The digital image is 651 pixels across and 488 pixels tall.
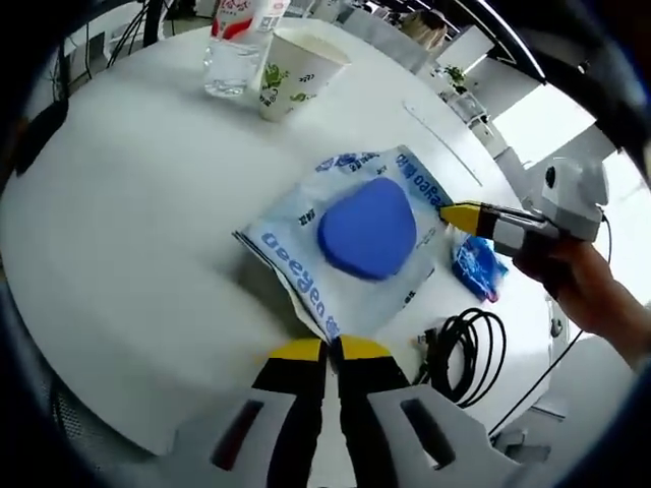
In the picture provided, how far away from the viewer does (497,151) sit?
256.0 cm

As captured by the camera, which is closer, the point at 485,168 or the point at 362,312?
the point at 362,312

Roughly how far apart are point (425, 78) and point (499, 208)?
326.4 centimetres

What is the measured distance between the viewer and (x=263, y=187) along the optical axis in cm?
14.5

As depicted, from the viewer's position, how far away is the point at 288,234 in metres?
0.128

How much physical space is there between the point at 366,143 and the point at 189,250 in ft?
0.694

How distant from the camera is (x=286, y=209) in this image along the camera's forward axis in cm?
13.3

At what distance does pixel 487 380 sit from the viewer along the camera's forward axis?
197 millimetres

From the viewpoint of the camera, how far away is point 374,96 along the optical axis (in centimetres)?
31.6

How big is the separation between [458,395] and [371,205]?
21.7cm

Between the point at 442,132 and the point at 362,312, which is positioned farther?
the point at 442,132

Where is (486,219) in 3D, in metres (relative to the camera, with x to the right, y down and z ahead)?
(0.147, -0.022, 0.165)

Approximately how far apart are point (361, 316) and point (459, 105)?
3.526 meters

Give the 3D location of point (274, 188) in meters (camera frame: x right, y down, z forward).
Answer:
(-0.042, -0.039, 0.148)

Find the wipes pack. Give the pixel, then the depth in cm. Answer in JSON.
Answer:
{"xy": [351, 242], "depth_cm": 15.0}

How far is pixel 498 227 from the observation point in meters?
0.152

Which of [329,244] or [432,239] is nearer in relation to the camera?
[329,244]

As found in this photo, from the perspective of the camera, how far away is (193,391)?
0.076m

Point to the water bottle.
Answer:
(237, 46)
